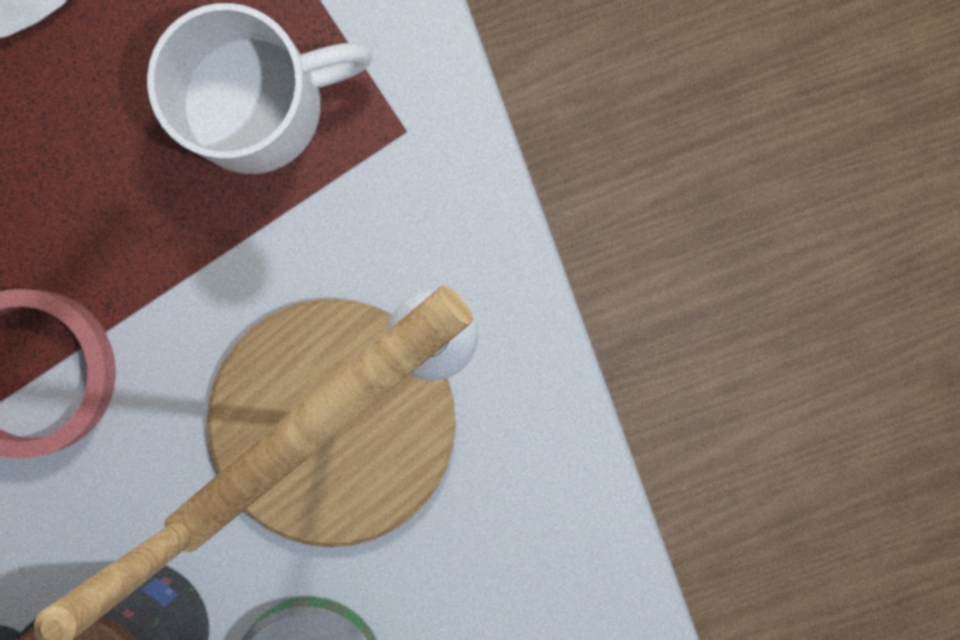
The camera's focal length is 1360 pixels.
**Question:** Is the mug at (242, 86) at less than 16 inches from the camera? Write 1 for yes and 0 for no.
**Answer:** 0

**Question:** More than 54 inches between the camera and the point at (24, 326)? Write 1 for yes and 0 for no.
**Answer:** 0

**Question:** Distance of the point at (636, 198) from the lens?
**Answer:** 55.3 inches.

